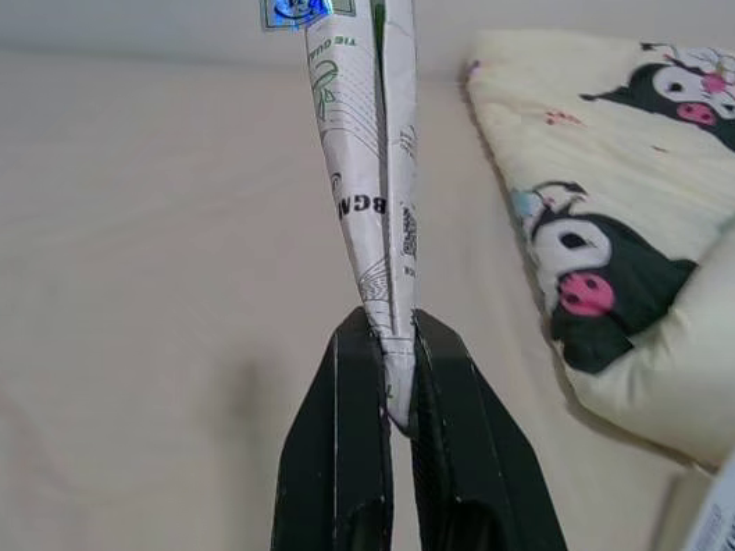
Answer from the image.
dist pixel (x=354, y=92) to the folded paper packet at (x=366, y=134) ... 0.009 metres
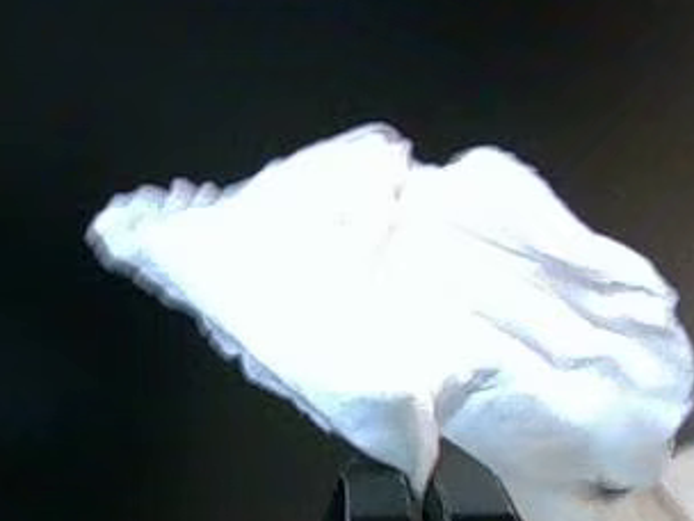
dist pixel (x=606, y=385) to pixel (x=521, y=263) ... 0.020 metres
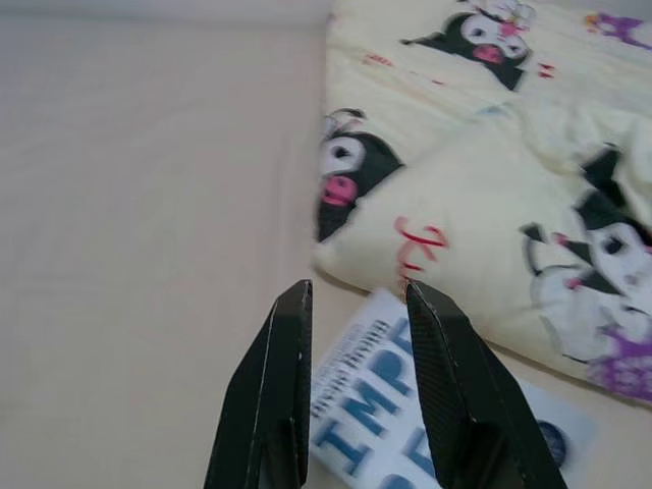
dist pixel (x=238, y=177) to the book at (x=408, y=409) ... 0.362 metres
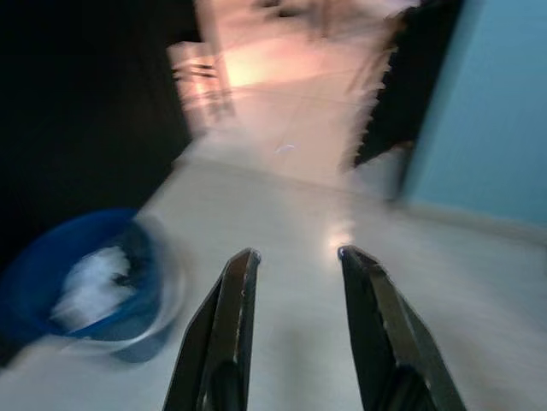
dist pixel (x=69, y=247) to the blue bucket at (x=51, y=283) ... 0.091 metres
